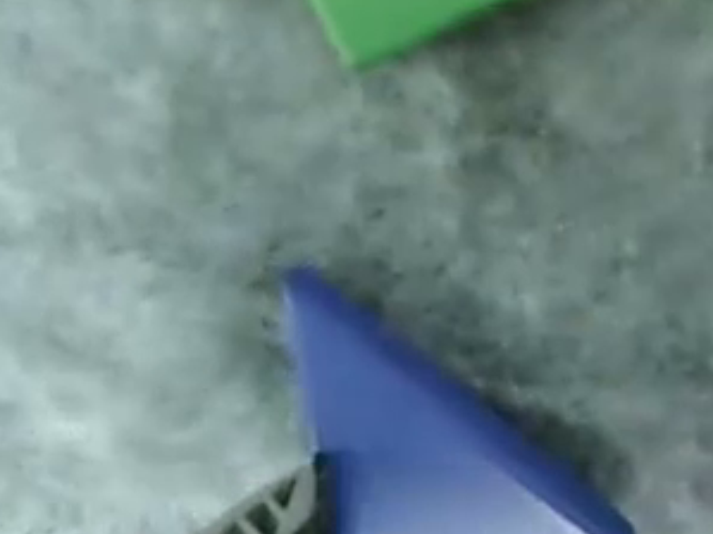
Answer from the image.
Input: depth of the spot at <673, 87>
Reply in plain English.
Output: About 0.109 m.
Input: The spot at <249, 3> is how far from the camera? Reply in plain English.
Output: That's 0.115 m.
Input: Estimate the camera's range to the spot at <237, 439>. Reply in plain English.
Output: About 0.126 m.
Input: How far is the spot at <389, 175> from where the picture was taken? Reply in plain English.
Output: 0.116 m from the camera.
Input: How much distance separates the camera from the spot at <163, 363>? Reply in plain English.
Output: Its depth is about 0.126 m.
Input: Need depth of the spot at <630, 337> from the camera. Reply in plain English.
Output: Roughly 0.115 m from the viewpoint.
Input: Next, the distance between the spot at <349, 151> and the spot at <389, 175>. Reply in plain English.
Output: Roughly 0.005 m in a straight line.
